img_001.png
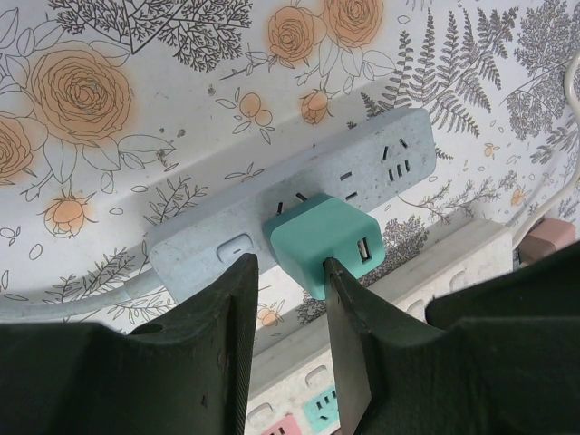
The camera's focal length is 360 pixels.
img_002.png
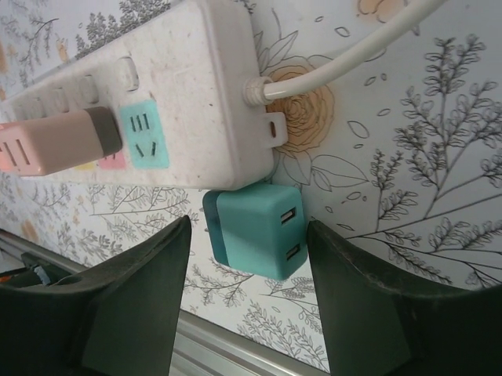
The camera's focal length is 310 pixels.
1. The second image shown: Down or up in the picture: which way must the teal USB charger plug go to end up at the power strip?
up
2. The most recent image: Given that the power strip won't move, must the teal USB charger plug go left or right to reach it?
left
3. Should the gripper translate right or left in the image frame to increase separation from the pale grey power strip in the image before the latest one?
left
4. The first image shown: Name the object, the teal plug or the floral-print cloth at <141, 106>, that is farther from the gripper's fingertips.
floral-print cloth
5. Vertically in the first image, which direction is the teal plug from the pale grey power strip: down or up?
down
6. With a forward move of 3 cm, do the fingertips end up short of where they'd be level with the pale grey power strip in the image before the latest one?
yes
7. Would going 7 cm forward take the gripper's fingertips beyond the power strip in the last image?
yes
